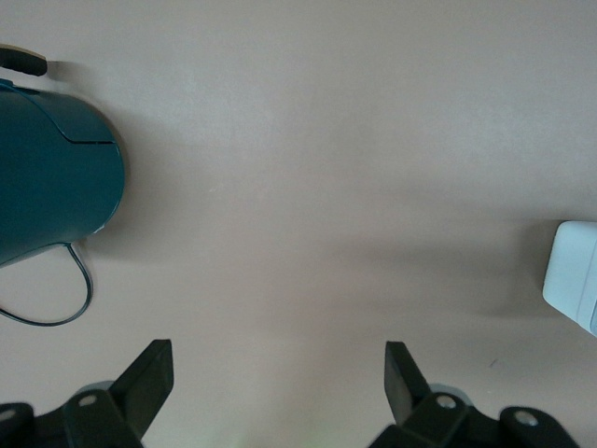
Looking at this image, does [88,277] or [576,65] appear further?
[88,277]

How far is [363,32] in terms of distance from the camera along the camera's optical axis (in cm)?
52.4

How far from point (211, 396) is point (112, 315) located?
9.06 inches

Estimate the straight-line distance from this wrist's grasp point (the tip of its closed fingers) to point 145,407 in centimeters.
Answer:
5.8

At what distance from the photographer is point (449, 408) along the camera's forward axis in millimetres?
102

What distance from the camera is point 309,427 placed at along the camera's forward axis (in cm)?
67.0

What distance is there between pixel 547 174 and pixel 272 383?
1.887 feet

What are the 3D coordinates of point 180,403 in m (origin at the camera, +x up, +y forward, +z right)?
(-0.326, 0.667, -0.225)

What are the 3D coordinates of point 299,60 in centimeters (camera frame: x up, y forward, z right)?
(24.9, 53.4, -0.2)

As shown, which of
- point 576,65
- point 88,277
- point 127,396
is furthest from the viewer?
point 88,277

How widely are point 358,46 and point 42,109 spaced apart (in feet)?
1.40

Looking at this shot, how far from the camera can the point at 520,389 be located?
0.64 metres

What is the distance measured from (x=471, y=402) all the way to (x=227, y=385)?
17.50 inches

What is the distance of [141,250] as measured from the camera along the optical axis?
60.4cm

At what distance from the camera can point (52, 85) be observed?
551 millimetres

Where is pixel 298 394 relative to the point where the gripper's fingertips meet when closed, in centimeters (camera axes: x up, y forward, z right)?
(-24.0, 49.1, 0.6)

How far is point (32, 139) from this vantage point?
393 millimetres

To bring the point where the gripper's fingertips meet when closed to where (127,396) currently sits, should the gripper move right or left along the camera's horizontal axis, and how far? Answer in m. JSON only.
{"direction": "left", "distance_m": 0.046}

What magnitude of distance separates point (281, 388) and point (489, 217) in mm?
463

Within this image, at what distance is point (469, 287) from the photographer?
602 millimetres

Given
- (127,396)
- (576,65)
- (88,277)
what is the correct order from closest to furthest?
1. (127,396)
2. (576,65)
3. (88,277)

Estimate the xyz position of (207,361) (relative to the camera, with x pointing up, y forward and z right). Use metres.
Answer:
(-0.239, 0.646, -0.168)

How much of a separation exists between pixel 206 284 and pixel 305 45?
41.0 centimetres

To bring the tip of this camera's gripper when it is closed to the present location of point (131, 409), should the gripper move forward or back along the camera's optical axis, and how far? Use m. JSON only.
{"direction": "back", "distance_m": 0.044}

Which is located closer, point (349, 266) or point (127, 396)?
point (127, 396)

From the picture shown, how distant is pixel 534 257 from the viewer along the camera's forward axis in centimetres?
58.8

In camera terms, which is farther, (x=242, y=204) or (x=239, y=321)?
(x=239, y=321)
